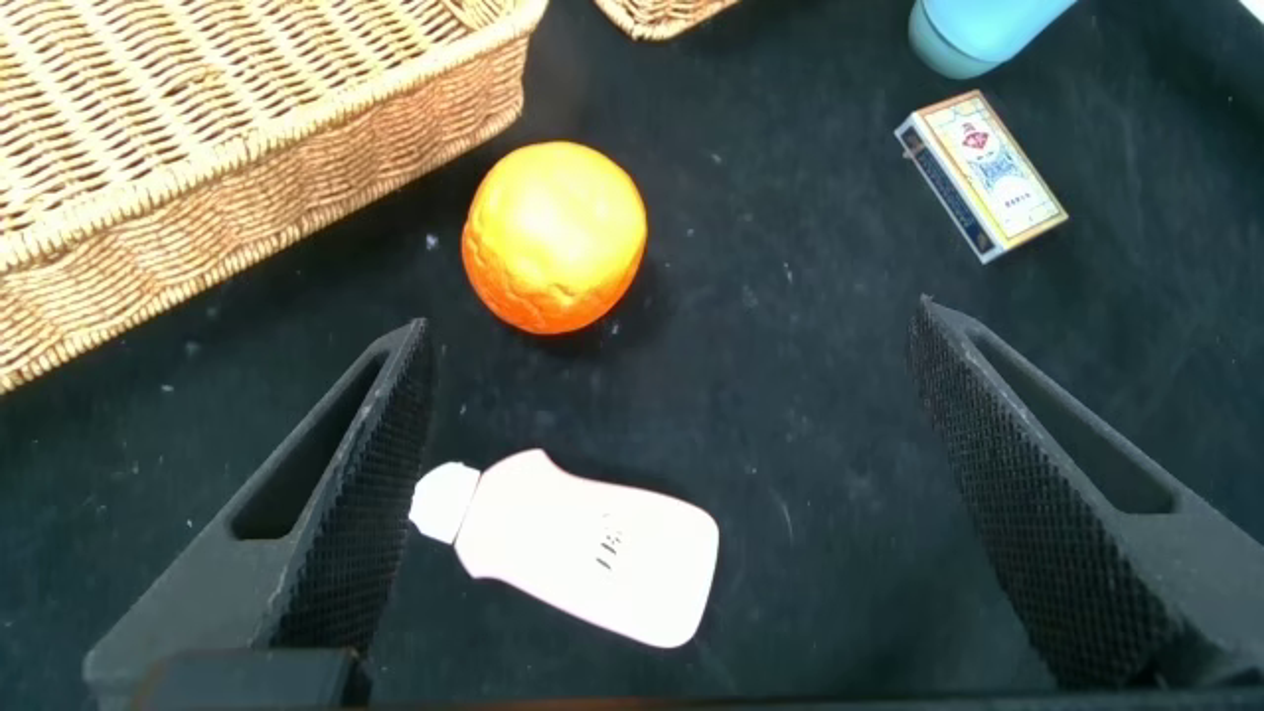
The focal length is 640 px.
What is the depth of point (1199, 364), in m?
0.391
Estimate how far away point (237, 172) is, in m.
0.215
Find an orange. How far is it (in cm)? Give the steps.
Position in the image: (555, 228)
Edge pixels: (510, 323), (595, 153)
Size in pixels = sqrt((595 - 510)^2 + (323 - 153)^2) = 190 px
True size ≈ 7.3 cm
Depth = focal length * true size / size in pixels = 640 * 7.3 / 190 = 24.6 cm
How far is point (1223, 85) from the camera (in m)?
0.501
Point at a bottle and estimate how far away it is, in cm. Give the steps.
Position in the image: (603, 546)
Edge pixels: (541, 599), (585, 478)
Size in pixels = sqrt((585 - 541)^2 + (599 - 478)^2) = 129 px
True size ≈ 4.5 cm
Depth = focal length * true size / size in pixels = 640 * 4.5 / 129 = 22.3 cm
